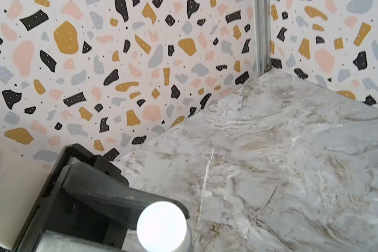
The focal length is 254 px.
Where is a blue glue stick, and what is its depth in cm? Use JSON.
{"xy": [161, 229], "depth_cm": 11.8}
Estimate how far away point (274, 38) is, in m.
0.785
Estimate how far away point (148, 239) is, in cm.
11.8
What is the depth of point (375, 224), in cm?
40.5
